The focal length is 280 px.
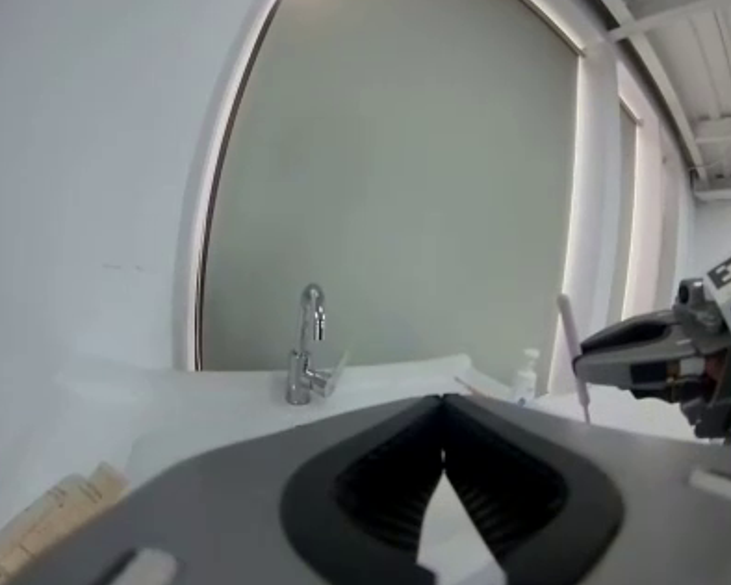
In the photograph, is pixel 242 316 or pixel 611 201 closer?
pixel 242 316

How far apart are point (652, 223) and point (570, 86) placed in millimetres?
1407

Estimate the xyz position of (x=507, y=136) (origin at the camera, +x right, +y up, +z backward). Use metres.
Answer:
(0.560, 0.643, -0.935)

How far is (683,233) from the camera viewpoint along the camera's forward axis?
1.770 metres

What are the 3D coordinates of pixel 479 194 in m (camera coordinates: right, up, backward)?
(0.412, 0.364, -0.927)

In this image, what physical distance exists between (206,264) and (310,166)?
36.1 cm

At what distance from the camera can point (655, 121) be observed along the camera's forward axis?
50.52 inches

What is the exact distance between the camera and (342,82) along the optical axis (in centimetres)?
69.2

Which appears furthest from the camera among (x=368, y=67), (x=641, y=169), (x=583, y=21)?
(x=641, y=169)

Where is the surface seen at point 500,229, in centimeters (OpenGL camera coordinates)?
(52.3, 24.7, -99.0)

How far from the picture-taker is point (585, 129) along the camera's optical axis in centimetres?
110.6

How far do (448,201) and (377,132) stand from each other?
325mm

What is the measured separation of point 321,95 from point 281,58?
0.520ft

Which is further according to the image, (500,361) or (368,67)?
(500,361)

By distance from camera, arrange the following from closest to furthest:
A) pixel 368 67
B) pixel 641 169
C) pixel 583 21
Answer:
1. pixel 368 67
2. pixel 583 21
3. pixel 641 169

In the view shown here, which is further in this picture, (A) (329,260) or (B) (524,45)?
(B) (524,45)

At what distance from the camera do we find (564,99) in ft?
3.452

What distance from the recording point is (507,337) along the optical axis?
43.07 inches

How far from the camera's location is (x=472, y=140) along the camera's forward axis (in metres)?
0.876

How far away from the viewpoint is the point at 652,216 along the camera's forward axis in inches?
57.65

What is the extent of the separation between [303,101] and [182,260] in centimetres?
50.4

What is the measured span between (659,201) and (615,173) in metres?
1.041

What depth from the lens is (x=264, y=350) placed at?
74.9cm
